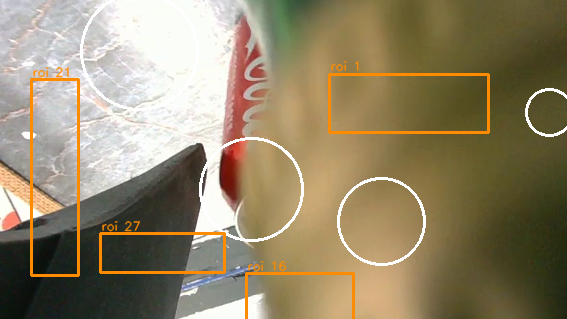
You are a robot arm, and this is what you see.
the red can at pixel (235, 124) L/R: Left
